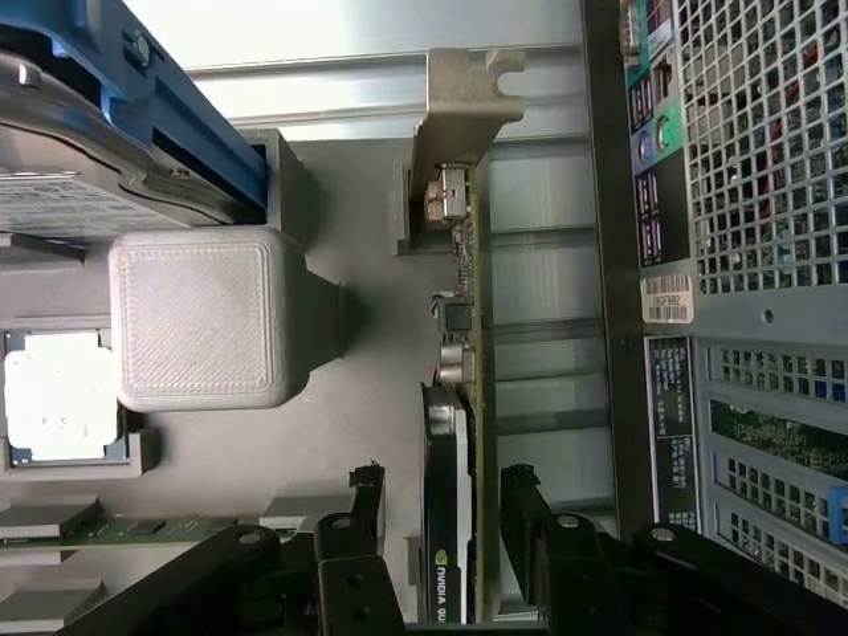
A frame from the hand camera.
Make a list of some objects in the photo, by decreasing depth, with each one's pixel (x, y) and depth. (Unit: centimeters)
gray plastic block: [44, 263], 21.3 cm
gray plastic block: [143, 445], 20.9 cm
gray plastic block: [35, 606], 20.6 cm
gray plastic block: [281, 513], 20.2 cm
gray plastic block: [28, 518], 20.0 cm
gray plastic block: [21, 557], 19.4 cm

